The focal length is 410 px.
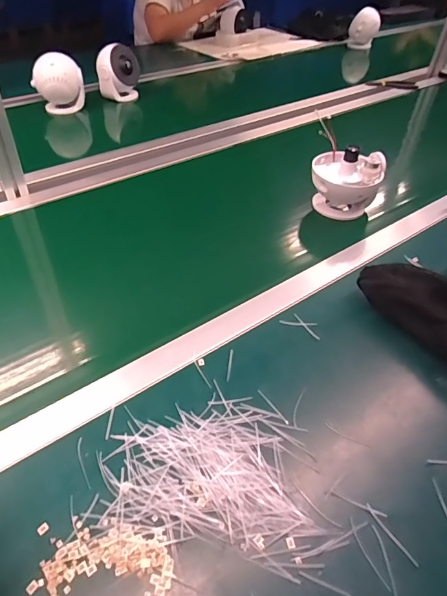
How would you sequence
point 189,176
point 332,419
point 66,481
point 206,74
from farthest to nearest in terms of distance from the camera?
point 206,74, point 189,176, point 332,419, point 66,481

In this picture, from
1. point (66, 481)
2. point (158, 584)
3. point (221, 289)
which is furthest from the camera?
point (221, 289)

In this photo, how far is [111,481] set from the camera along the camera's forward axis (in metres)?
0.390

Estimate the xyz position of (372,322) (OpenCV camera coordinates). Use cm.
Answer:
(19.8, 3.1, 56.2)

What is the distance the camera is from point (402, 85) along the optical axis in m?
1.237

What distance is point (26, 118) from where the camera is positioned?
1.032 meters

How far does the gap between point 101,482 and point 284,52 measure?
5.281 feet

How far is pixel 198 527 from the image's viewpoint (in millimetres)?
369

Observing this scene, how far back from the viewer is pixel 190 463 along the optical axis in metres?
0.406

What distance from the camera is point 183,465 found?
1.326 ft

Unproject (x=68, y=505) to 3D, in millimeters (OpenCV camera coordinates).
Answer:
(-140, 184, 373)

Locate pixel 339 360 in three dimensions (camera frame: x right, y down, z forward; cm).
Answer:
(14.0, 7.4, 51.2)

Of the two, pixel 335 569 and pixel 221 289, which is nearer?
pixel 335 569

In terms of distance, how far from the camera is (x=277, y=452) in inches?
16.66

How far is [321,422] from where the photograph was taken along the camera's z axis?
45.1 cm

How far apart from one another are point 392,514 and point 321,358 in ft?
0.565

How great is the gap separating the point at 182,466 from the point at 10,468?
0.536 feet

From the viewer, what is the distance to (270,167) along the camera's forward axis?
0.820 m

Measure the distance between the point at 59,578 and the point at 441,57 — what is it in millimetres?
1639

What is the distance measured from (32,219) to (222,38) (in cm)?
126.0

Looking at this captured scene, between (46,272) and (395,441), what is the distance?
0.709 meters

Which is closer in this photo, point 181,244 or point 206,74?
point 181,244

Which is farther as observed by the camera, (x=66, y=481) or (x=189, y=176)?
(x=189, y=176)
